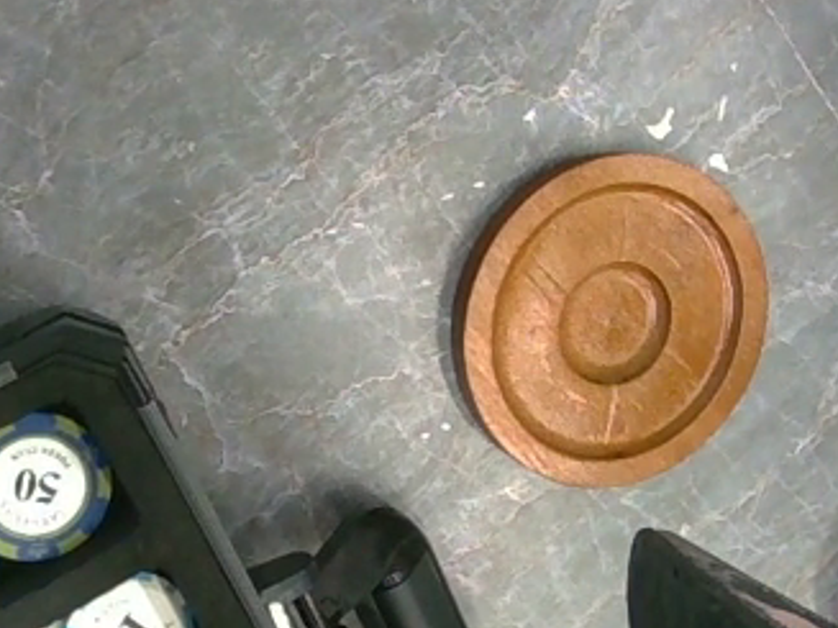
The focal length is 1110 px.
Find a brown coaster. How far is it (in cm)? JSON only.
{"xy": [613, 308], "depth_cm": 36.0}
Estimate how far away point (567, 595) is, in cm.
39.2
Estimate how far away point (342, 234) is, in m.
0.336
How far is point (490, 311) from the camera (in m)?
0.345
